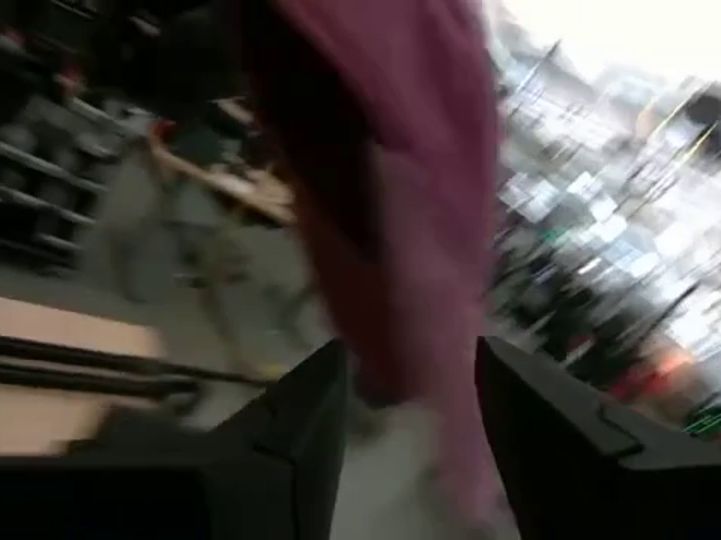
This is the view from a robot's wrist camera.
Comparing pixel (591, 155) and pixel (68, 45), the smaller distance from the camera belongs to pixel (68, 45).
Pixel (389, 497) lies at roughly 248 centimetres from the camera.
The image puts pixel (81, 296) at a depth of 221 centimetres.
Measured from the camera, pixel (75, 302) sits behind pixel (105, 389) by 138 centimetres.
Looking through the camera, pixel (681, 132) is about 364 centimetres away.
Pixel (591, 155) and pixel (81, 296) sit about 392 centimetres from each other.
